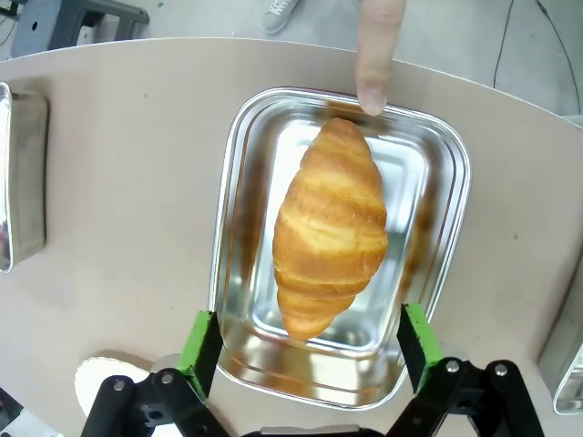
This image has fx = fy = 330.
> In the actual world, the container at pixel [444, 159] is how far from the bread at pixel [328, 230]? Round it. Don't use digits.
Eight centimetres.
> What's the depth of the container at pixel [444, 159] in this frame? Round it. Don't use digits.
Seventeen centimetres.
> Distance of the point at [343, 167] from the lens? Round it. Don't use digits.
Eighteen centimetres.
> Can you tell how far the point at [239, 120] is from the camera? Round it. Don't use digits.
Sixteen centimetres.
